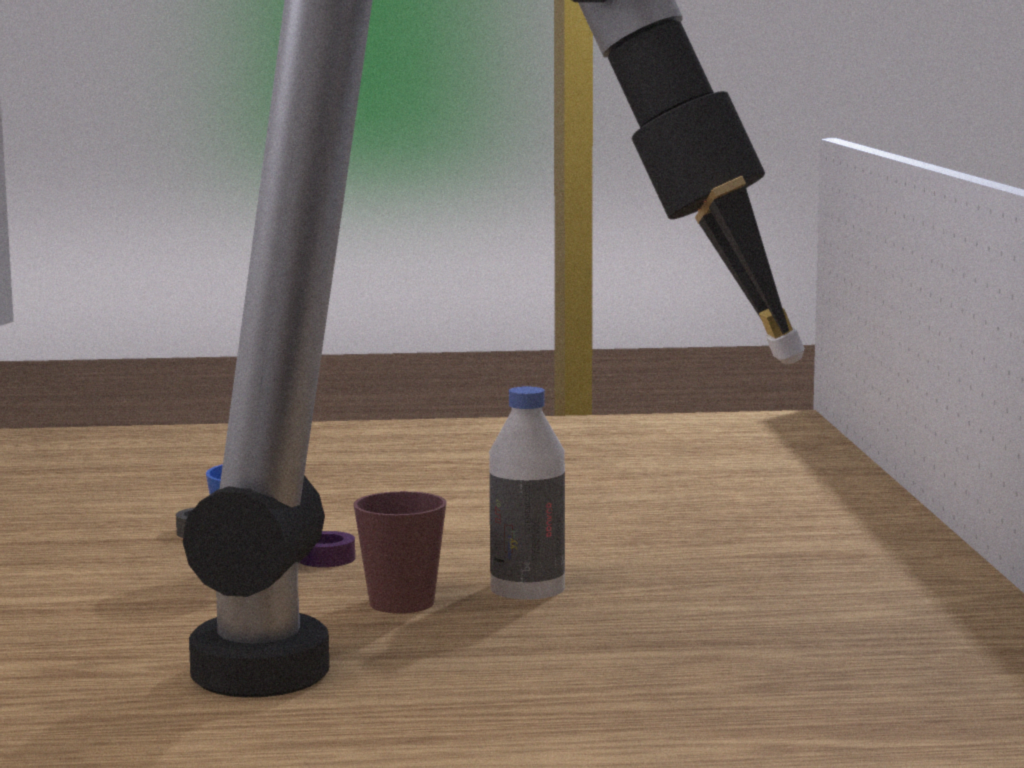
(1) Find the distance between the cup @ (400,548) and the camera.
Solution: 1.53 m.
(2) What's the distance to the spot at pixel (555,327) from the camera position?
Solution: 3.14 m.
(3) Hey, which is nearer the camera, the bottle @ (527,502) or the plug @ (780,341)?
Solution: The plug.
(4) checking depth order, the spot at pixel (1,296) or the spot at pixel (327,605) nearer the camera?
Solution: The spot at pixel (327,605).
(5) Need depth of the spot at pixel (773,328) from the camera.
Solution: 1.25 m.
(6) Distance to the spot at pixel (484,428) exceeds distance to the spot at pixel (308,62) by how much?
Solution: 0.95 m.
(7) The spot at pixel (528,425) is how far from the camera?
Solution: 1.56 m.
